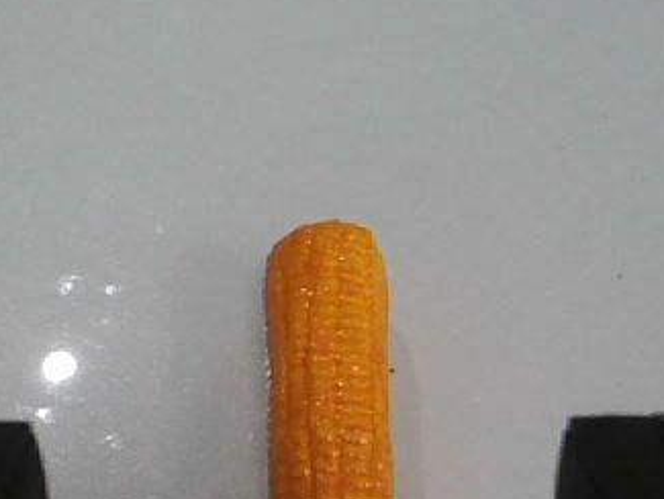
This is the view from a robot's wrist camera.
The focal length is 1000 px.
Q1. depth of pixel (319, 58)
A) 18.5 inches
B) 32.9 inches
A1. A) 18.5 inches

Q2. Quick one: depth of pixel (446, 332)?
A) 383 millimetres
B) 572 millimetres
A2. A) 383 millimetres

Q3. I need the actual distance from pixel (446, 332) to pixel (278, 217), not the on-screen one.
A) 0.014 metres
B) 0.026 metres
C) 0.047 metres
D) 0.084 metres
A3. D) 0.084 metres

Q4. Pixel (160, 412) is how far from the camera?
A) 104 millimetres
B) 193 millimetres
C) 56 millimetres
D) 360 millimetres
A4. D) 360 millimetres

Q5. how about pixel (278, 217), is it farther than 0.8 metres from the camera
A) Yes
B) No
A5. B) No

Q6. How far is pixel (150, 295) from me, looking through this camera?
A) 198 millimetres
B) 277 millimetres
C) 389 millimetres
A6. C) 389 millimetres

